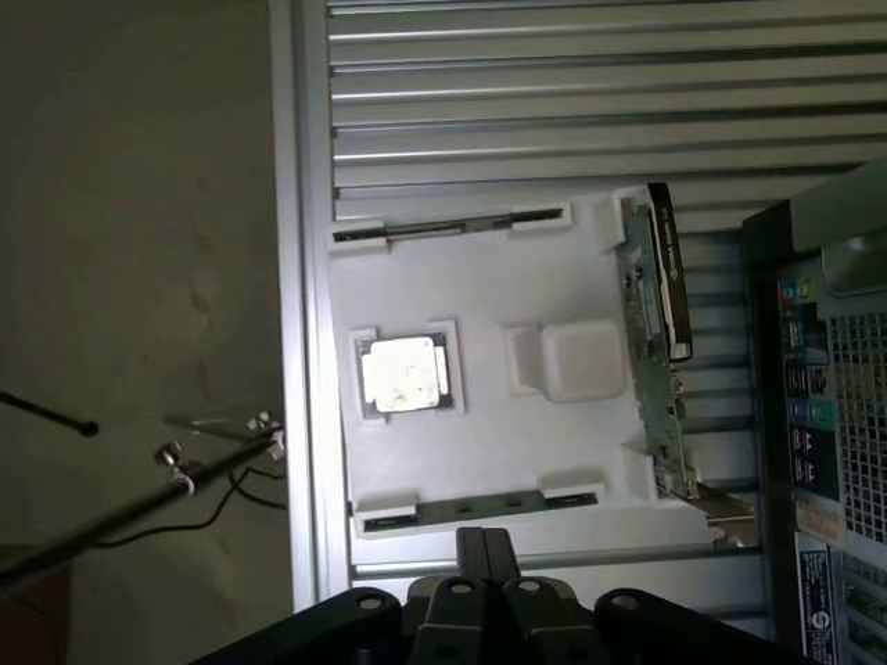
Input: Hey, how wide's the square silver processor chip at x=405, y=377?
Output: 5.1 centimetres
Input: In this picture, how far from the camera is the square silver processor chip at x=405, y=377?
Output: 32.3 centimetres
